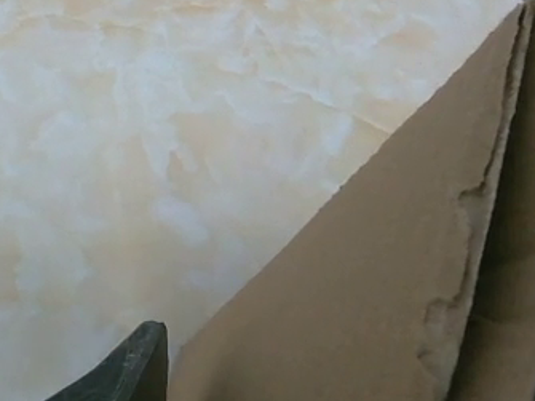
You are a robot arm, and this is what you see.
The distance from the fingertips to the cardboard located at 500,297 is 0.08 metres.
